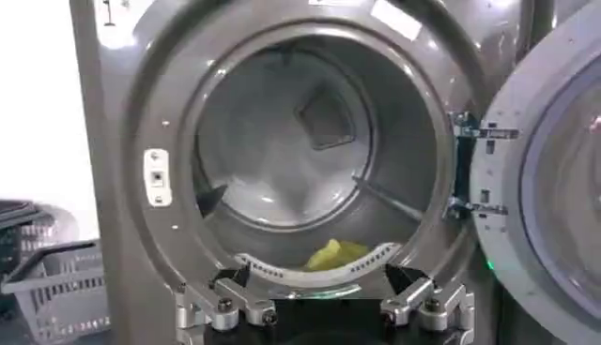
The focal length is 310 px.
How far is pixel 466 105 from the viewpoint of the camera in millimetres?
223

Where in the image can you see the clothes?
[336, 254]
